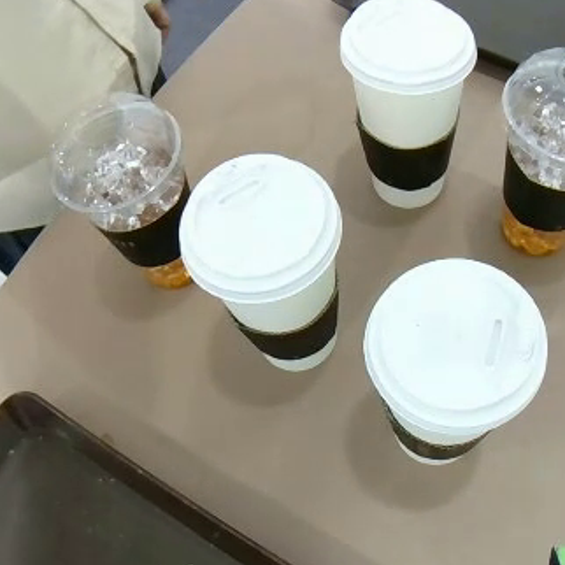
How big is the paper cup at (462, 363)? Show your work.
Real size ≈ 8.8 cm
Opposite edges: (414, 268), (494, 426)
Size in the image = √((494 − 414)² + (426 − 268)²) = 177 px
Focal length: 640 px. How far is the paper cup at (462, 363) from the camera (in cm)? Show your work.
Depth = focal length × real size / size in the image = 640 × 8.8 / 177 = 31.8 cm
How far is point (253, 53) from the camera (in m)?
0.601
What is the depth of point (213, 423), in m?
0.477
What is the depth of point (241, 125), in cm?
57.0
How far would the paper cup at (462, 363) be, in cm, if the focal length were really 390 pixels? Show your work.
Depth = focal length × real size / size in the image = 390 × 8.8 / 177 = 19.4 cm
